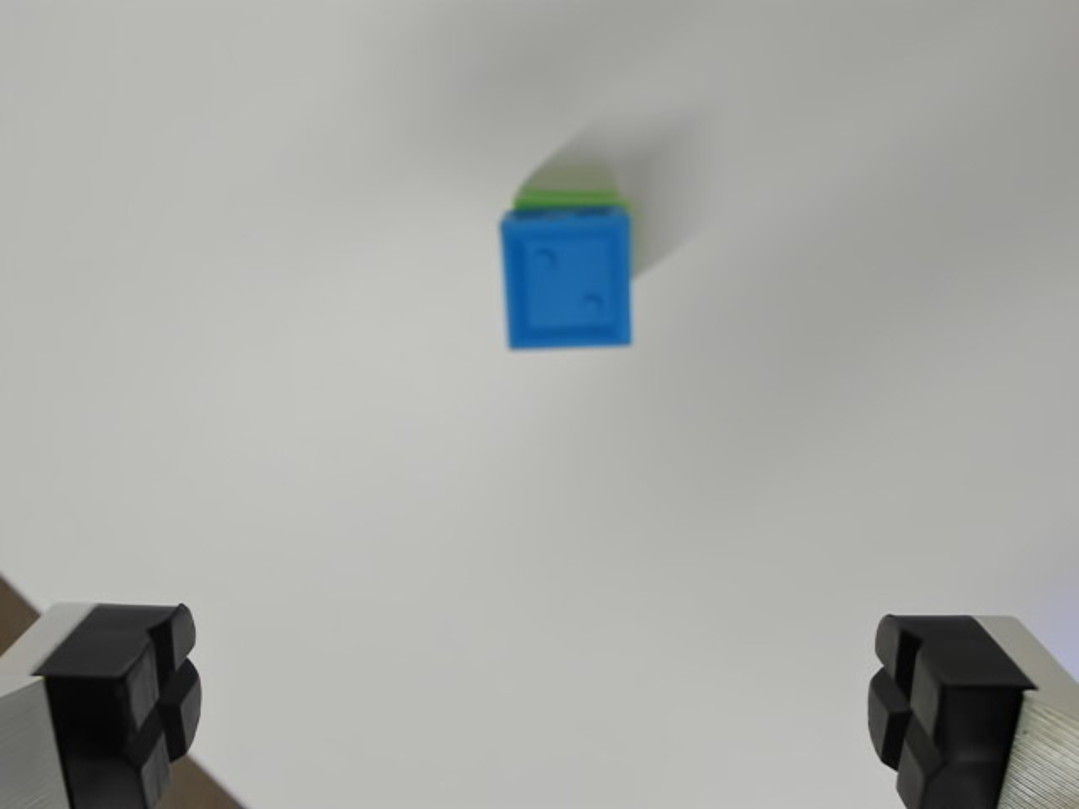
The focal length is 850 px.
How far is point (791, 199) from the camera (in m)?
0.446
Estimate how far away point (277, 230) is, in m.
0.457
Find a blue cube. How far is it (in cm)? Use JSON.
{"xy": [563, 253], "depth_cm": 35.5}
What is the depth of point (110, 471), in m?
0.504
